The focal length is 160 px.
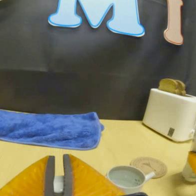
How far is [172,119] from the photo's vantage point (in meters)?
0.534

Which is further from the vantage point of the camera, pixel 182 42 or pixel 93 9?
pixel 182 42

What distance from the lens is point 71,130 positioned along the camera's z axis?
0.448 m

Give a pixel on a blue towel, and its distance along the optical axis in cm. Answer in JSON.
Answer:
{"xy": [40, 130], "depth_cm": 41.8}

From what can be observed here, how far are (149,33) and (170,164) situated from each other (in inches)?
23.11

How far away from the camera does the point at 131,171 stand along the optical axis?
24.8 cm

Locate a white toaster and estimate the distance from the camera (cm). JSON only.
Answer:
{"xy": [170, 113], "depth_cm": 54.5}

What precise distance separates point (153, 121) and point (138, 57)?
1.000 ft

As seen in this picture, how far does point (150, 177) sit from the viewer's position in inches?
8.86

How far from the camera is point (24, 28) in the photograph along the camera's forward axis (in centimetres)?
50.7

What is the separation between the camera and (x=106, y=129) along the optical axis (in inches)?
23.10

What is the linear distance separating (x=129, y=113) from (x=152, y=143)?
0.229m

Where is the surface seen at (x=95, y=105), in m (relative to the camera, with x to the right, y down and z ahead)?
(-0.011, 0.035, 0.658)

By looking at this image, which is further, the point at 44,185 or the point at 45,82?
the point at 45,82

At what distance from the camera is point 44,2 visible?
0.503 m

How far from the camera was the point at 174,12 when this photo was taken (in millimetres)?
648

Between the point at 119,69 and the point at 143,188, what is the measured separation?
1.643 ft

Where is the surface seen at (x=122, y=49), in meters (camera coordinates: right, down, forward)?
(0.109, -0.221, 0.623)

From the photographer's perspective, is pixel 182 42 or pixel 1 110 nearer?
pixel 1 110
